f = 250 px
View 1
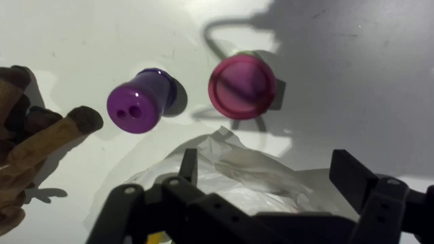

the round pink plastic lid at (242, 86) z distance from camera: 18.8 centimeters.
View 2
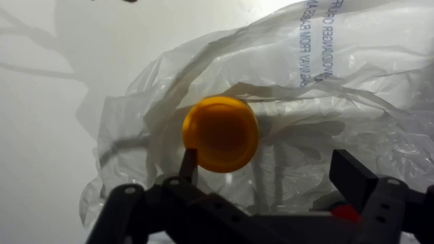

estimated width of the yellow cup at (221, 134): 4.9 centimeters.
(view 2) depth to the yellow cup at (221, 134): 15.8 centimeters.
